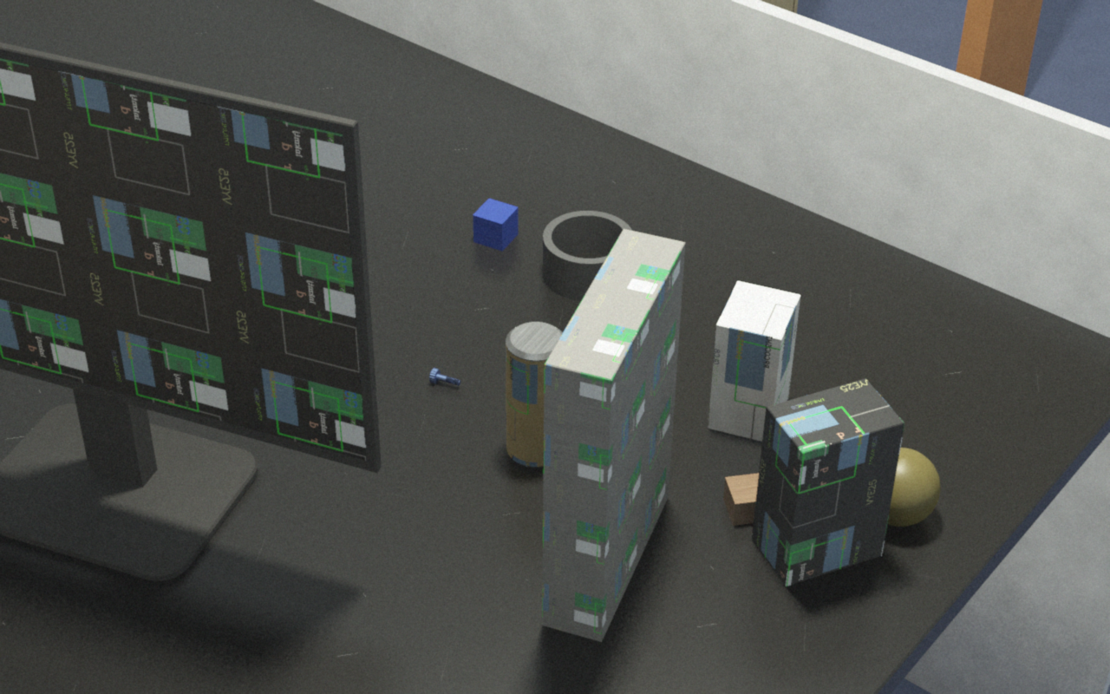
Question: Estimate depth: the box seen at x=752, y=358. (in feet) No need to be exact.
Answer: I'd say 5 feet.

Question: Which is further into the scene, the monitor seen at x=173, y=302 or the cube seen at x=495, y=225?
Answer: Probably the cube.

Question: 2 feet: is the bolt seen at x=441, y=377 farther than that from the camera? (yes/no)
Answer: yes

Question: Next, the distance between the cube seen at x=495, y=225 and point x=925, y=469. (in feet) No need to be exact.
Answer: It's about 2 feet.

